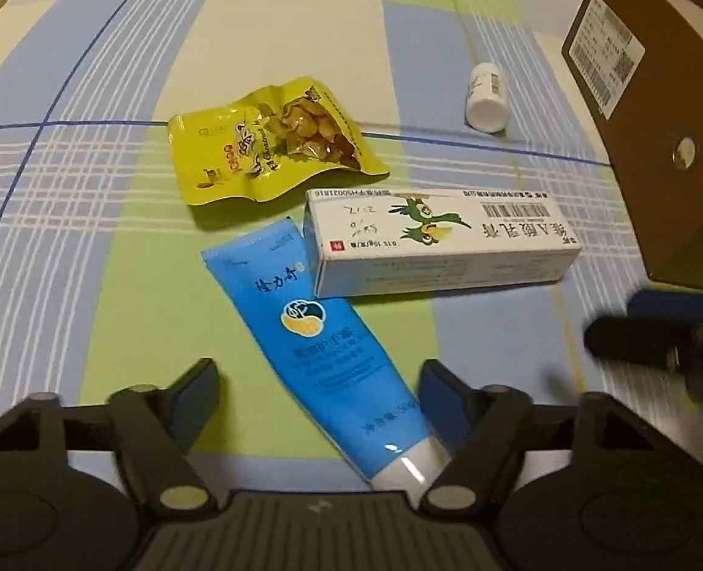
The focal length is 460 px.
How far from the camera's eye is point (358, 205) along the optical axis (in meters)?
0.185

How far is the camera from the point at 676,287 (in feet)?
0.779

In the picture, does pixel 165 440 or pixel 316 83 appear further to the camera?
pixel 316 83

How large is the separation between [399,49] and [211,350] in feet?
0.823

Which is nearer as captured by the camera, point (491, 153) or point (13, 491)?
point (13, 491)

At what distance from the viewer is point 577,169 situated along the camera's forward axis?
0.271 metres

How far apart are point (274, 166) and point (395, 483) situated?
0.501 ft

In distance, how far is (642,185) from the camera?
9.69 inches

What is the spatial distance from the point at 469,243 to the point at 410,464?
3.61 inches

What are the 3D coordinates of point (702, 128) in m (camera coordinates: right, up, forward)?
(0.195, 0.081, 0.185)

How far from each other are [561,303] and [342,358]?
0.120 m

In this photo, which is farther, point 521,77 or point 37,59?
point 521,77

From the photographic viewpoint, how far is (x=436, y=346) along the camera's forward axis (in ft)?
0.639

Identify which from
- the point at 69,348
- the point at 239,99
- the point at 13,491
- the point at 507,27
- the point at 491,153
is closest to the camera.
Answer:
the point at 13,491

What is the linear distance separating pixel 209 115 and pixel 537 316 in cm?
20.2

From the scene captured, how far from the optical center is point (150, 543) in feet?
0.166

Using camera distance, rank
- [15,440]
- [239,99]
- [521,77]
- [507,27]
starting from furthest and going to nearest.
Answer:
[507,27], [521,77], [239,99], [15,440]

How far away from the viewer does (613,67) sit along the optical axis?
26.9cm

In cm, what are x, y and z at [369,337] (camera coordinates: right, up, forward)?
(0.7, -2.1, 18.0)

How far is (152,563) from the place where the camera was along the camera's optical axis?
46 mm

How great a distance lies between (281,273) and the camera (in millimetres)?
190

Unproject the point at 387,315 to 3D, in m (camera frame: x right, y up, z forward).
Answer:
(0.016, -0.013, 0.198)

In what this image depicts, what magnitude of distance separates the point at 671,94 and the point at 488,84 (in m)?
0.120
